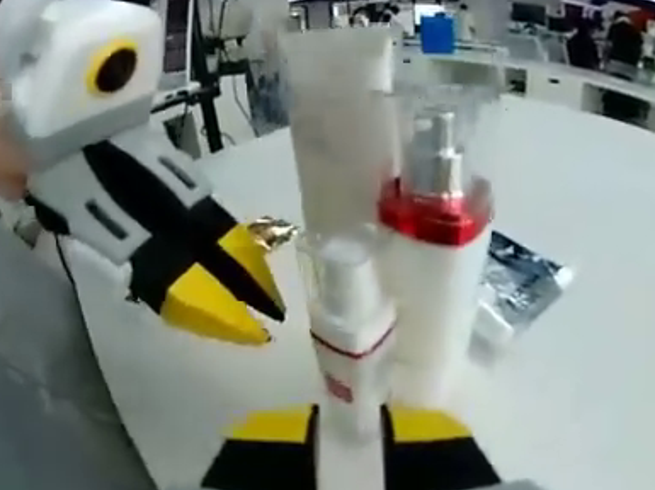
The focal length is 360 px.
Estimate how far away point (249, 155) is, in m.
0.581
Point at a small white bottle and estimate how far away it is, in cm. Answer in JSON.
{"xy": [353, 319], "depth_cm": 12.2}
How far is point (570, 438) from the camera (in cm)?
15.1
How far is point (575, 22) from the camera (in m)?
3.188
